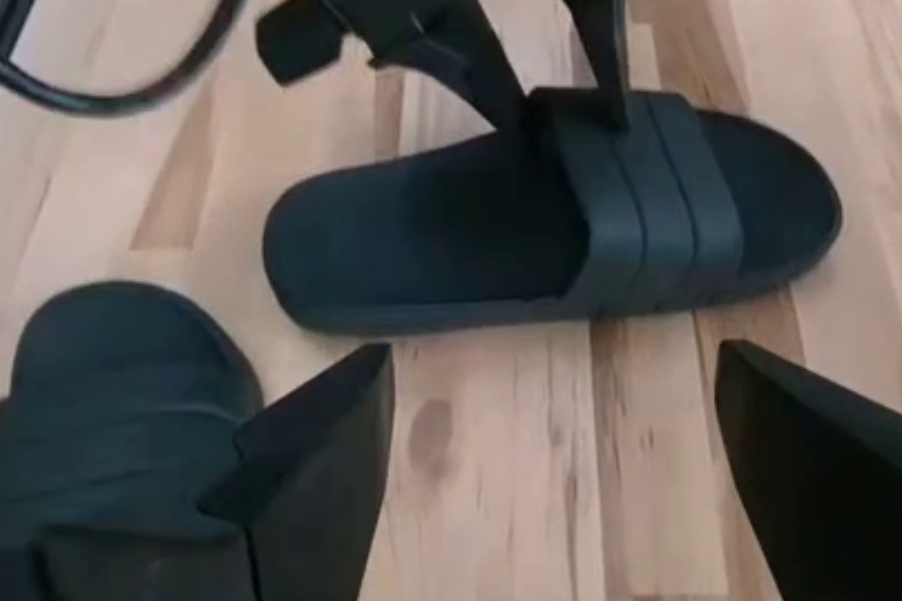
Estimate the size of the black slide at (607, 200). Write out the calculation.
Real size ≈ 23.8 cm
Edges: (266, 228), (829, 182)
Size in pixels = √((829 - 266)² + (228 - 182)²) = 565 px
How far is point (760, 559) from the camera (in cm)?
26.3
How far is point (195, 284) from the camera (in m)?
0.33
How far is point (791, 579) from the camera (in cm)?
8.5
